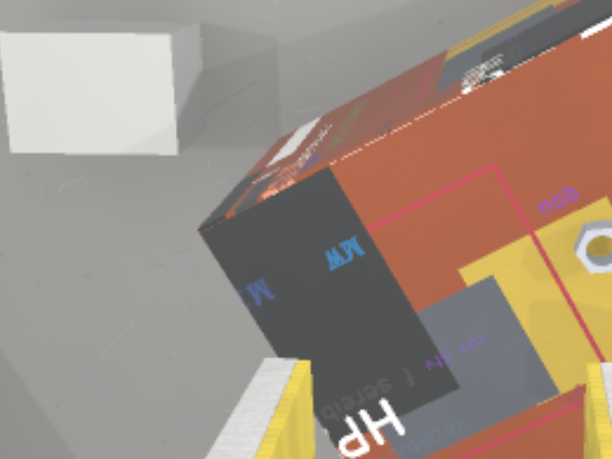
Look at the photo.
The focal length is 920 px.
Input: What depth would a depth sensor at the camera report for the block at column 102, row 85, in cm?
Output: 25.5 cm
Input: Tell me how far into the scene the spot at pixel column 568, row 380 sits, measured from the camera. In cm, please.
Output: 20.2 cm
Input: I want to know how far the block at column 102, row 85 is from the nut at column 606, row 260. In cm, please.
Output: 14.2 cm
